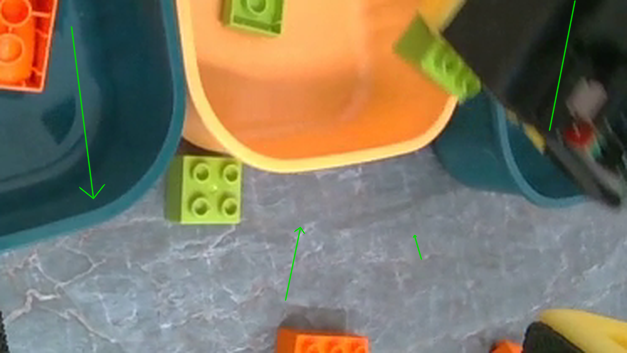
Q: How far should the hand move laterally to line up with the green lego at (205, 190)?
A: Roughly 28 mm left.
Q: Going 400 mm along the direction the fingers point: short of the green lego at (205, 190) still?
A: No
